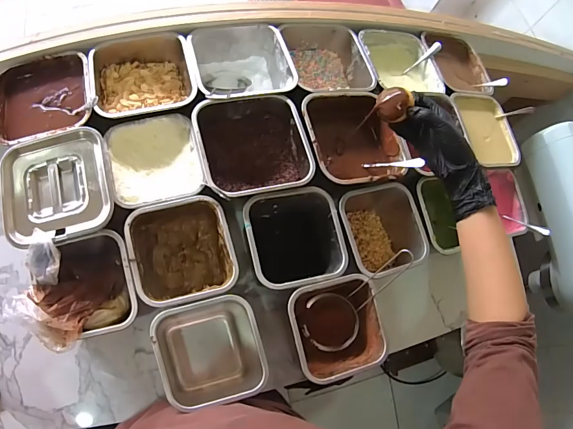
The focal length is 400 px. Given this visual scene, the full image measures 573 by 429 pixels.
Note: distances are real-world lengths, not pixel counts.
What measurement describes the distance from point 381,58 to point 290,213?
13.32 inches

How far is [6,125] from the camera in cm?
43.2

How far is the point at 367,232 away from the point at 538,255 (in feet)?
2.207

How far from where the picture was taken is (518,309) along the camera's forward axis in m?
0.368

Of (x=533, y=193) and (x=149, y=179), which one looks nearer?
(x=149, y=179)

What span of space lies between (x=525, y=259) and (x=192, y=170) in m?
0.916

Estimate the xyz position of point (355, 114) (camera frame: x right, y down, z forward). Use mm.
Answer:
(102, -146, 566)

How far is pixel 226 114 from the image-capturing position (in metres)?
0.527

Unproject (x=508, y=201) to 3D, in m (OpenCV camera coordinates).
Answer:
(0.404, -0.033, 0.642)

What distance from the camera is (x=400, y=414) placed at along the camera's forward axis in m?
1.368

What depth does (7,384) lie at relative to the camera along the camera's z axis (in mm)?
400

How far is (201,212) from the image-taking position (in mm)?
521

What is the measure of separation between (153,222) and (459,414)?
16.26 inches

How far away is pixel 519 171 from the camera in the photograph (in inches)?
36.40

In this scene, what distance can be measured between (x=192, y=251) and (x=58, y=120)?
25.2 centimetres

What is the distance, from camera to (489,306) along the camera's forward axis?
39.2 centimetres

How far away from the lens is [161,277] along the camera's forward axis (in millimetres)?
477

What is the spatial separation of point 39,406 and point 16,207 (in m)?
0.267

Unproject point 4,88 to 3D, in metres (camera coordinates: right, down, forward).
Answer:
(-0.377, -0.189, 0.432)

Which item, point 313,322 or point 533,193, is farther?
point 533,193
